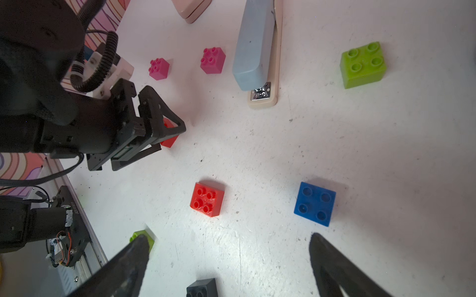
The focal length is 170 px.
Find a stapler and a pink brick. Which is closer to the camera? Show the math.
Stapler: pixel (258, 45), depth ≈ 18.2 cm
Pink brick: pixel (214, 55), depth ≈ 27.6 cm
Depths: 18.2 < 27.6
Closer to the camera: stapler
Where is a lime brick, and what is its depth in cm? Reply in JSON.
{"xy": [362, 62], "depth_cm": 17.2}
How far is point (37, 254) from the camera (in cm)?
43.4
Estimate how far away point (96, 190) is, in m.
0.38
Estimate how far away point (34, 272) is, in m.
0.42
